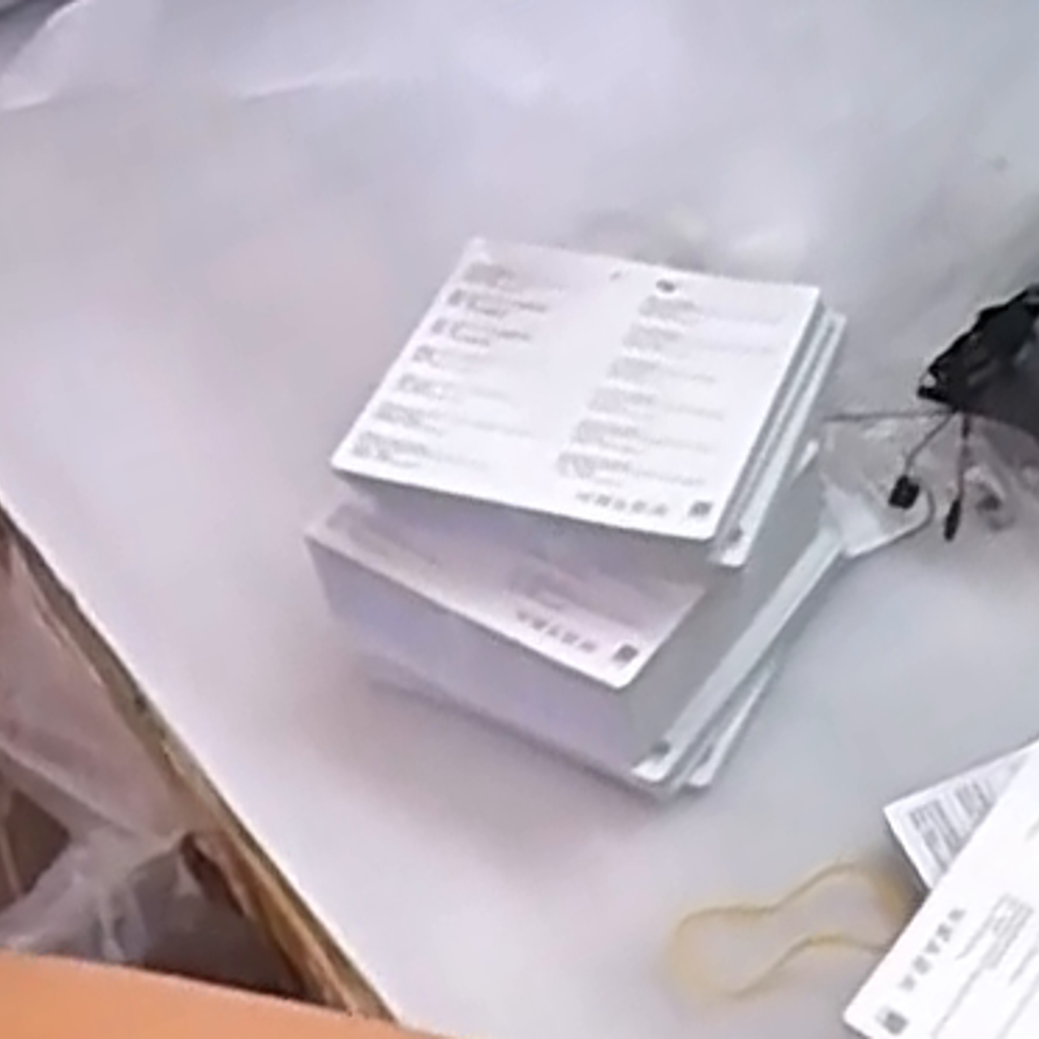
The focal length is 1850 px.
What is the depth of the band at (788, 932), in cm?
42.6
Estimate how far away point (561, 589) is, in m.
0.443
